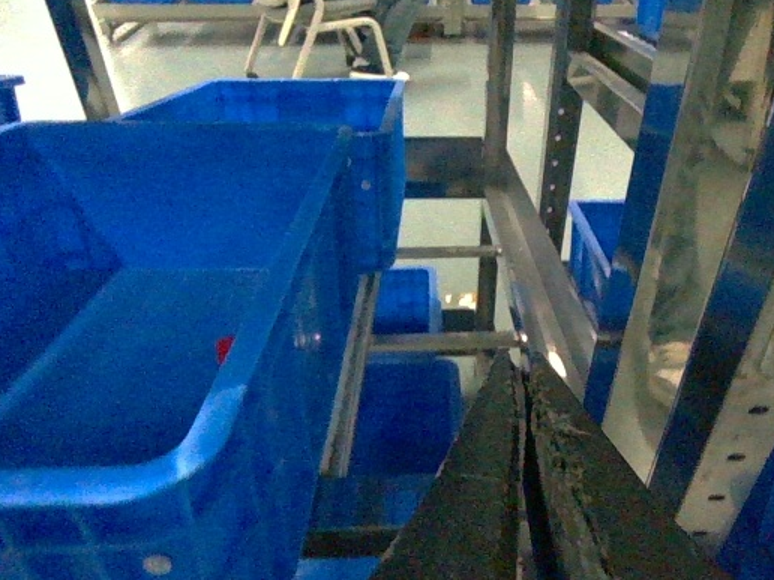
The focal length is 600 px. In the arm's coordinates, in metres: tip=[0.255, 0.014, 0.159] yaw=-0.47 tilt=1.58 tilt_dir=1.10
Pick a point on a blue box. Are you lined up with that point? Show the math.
Blue box: pixel (198, 430)
Spot straight below the gripper: below the image
Offset right in the image ≈ -0.106 m
Offset up in the image ≈ 0.079 m
Image right, in the arm's axes = (cos(yaw), sin(yaw)) = (cos(-0.47), sin(-0.47)) = (0.892, -0.453)
Image up, in the arm's axes = (-sin(yaw), cos(yaw)) = (0.453, 0.892)
Move = offset right · image right + offset up · image up = -0.106 · (0.892, -0.453) + 0.079 · (0.453, 0.892) = (-0.059, 0.118) m
New position = tip + move = (0.255, 0.014) + (-0.059, 0.118) = (0.196, 0.132) m
Distance to move = √((-0.059)² + 0.118²) = 0.132 m
Lined up (within 0.02 m)? 0.132 ≥ 0.02, so no
